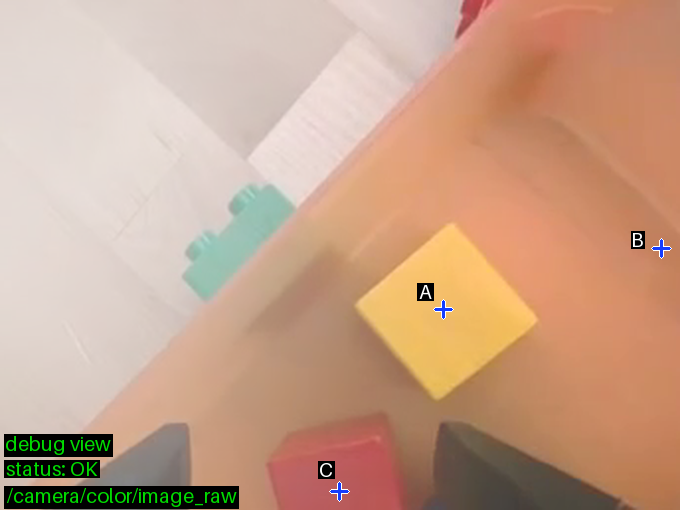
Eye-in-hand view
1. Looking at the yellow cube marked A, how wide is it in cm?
approx. 3.0 cm
